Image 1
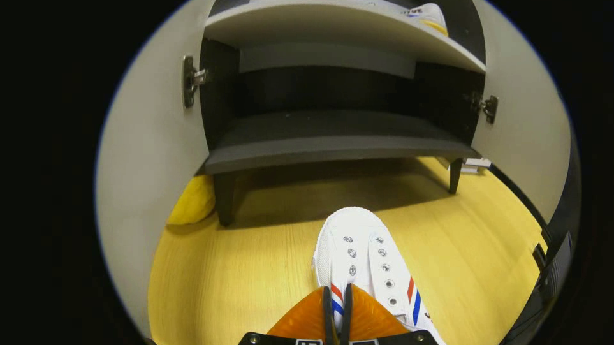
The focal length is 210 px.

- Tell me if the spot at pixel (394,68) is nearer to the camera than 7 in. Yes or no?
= No.
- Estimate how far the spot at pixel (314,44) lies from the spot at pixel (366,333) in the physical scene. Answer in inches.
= 19.9
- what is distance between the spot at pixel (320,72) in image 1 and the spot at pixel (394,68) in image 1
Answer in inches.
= 7.7
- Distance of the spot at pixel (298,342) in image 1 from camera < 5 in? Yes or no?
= Yes.
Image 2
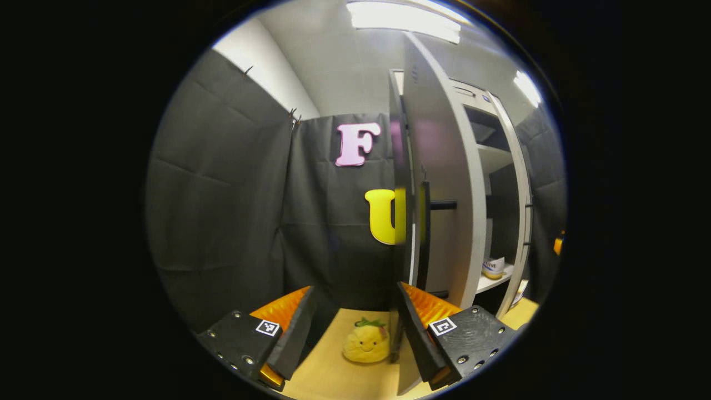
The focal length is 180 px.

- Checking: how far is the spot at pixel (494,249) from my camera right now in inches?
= 22.5
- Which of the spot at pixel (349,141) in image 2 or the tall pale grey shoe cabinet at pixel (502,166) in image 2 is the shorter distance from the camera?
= tall pale grey shoe cabinet at pixel (502,166) in image 2
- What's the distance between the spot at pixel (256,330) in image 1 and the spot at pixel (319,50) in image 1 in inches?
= 21.6
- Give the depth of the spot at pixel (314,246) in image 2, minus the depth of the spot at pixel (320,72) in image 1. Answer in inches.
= 26.7
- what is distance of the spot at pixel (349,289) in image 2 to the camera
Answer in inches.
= 40.6
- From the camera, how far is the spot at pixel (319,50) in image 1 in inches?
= 14.7
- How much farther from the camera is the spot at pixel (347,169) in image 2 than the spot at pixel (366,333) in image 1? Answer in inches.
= 41.7
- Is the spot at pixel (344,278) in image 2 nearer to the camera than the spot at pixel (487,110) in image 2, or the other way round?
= spot at pixel (487,110) in image 2
